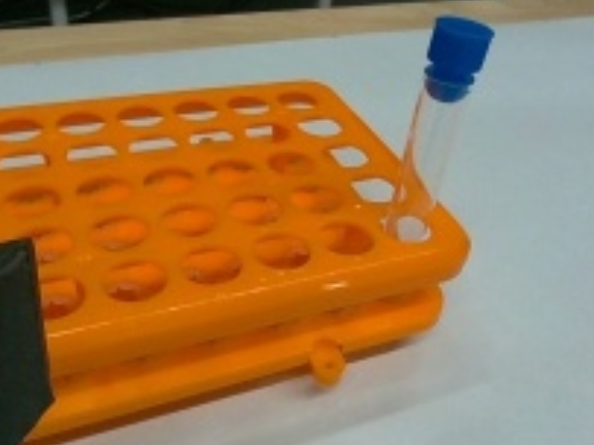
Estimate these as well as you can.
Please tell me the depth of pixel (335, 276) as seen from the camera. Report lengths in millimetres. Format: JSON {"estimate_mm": 192}
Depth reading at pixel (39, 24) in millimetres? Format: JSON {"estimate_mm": 1856}
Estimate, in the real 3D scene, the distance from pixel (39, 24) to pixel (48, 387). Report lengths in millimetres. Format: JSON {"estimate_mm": 2002}
